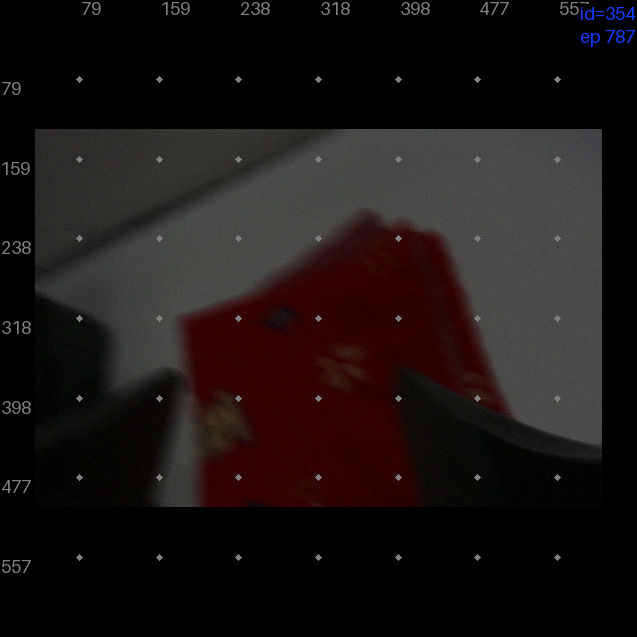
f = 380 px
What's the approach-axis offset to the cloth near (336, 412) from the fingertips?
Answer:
Still 2.5 in.
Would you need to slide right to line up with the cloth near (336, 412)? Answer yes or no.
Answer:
yes
